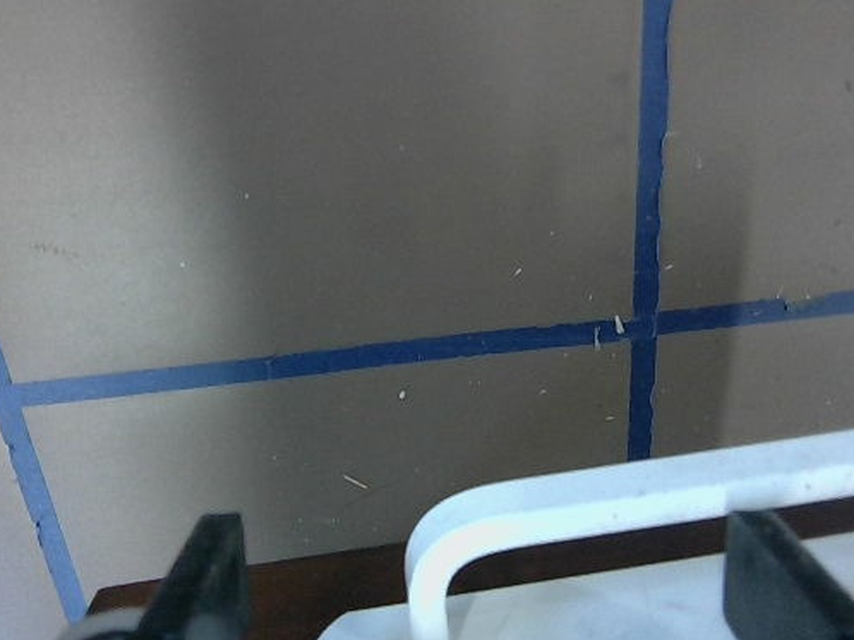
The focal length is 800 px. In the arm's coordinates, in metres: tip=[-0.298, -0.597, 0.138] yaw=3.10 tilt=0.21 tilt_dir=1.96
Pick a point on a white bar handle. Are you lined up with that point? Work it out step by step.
White bar handle: at (688, 488)
Spot straight below the gripper: (484, 519)
Offset right in the image ~ 0.039 m
Offset up in the image ~ 0.007 m
Image right, in the arm's axes = (cos(yaw), sin(yaw)) = (cos(3.10), sin(3.10)) = (-0.999, 0.042)
Image up, in the arm's axes = (-sin(yaw), cos(yaw)) = (-0.042, -0.999)
Move = offset right * image right + offset up * image up = 0.039 * (-0.999, 0.042) + 0.007 * (-0.042, -0.999) = (-0.039, -0.005) m
Target = tip + move = (-0.298, -0.597) + (-0.039, -0.005) = (-0.337, -0.602) m
Length of the move = sqrt((-0.039)**2 + (-0.005)**2) = 0.039 m
Lined up (within 0.02 m)? 0.039 >= 0.02, so no
